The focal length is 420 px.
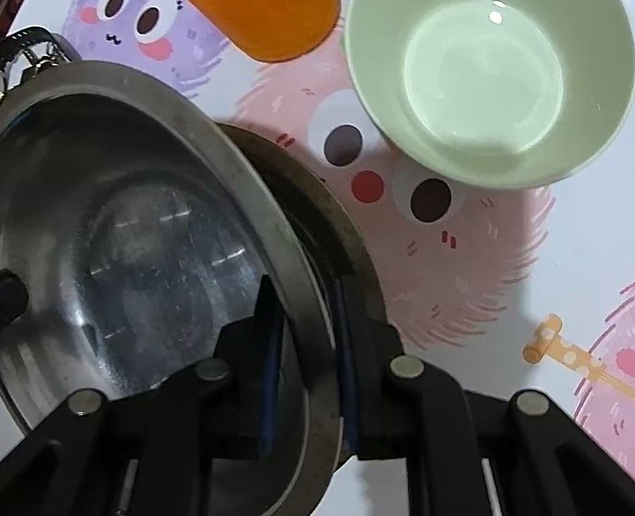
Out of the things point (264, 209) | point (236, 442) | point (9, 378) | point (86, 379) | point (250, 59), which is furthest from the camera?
point (250, 59)

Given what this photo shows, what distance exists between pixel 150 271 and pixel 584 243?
0.657 feet

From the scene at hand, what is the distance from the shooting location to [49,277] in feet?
0.567

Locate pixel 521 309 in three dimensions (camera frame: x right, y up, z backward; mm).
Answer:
(98, -28, -183)

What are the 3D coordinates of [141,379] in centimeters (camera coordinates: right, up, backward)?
(-8.1, -6.0, -17.9)

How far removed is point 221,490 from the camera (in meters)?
0.141

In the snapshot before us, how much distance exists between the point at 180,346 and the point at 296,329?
0.090 metres

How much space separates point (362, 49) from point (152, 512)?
154mm

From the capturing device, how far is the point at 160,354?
0.567ft

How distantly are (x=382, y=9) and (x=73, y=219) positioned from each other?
16.6 cm

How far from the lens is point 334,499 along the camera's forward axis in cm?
21.8

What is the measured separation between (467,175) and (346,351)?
8.1 cm

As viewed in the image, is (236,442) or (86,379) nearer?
(236,442)

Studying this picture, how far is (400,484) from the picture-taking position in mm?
206

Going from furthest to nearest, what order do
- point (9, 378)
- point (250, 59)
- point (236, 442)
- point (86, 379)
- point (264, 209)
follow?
point (250, 59), point (86, 379), point (9, 378), point (264, 209), point (236, 442)

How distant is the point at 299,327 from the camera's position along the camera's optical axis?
0.325 ft

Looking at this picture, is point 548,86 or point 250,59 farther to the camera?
point 250,59

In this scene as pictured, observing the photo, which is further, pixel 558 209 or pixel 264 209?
pixel 558 209

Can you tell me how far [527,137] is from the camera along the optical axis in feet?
0.569

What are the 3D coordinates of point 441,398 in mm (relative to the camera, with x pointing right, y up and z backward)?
(23, -28, -74)

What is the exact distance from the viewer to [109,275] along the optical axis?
0.577ft

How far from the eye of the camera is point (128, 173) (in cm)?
15.8

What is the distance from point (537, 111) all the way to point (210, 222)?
15.8 centimetres
